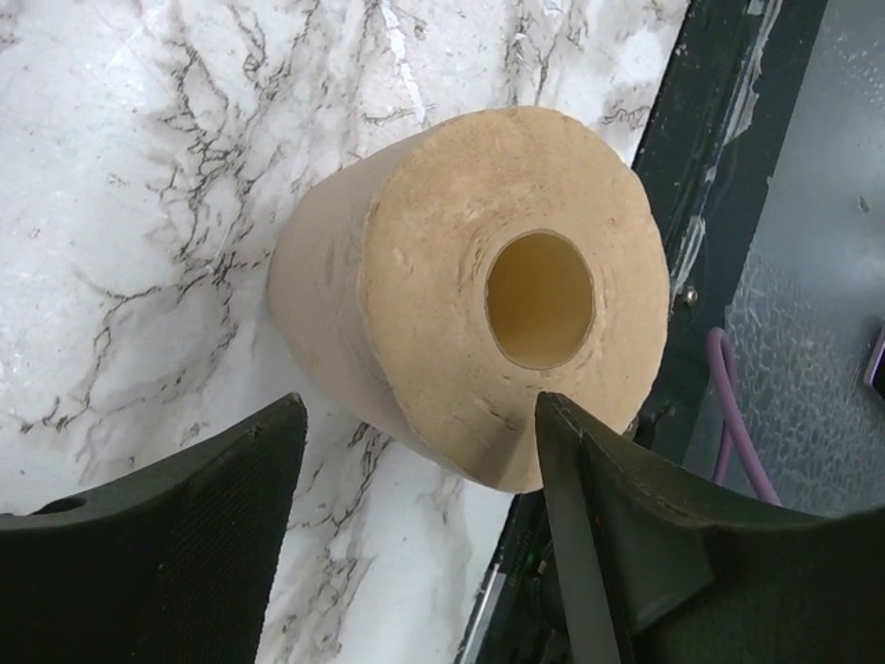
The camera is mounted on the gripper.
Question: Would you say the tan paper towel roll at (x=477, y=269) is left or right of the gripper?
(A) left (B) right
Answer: (B)

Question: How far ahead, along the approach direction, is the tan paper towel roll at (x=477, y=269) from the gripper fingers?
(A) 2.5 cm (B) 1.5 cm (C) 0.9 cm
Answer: (A)

